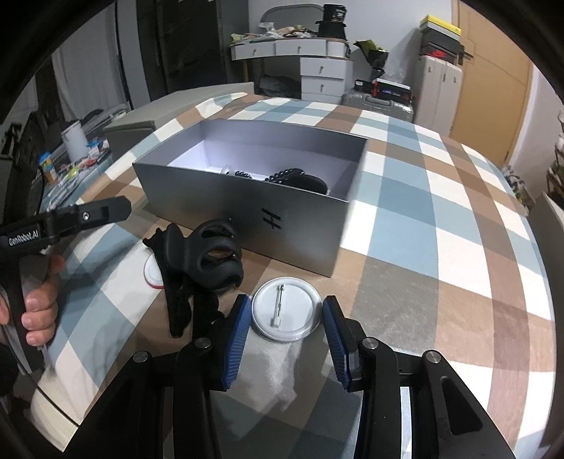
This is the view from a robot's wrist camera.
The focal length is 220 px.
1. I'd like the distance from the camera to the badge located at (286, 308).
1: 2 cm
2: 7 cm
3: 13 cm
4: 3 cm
3: 13 cm
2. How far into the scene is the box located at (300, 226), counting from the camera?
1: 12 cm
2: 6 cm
1: 12 cm
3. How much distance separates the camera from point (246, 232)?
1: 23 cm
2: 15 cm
2: 15 cm
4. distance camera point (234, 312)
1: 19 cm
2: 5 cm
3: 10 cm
3: 10 cm
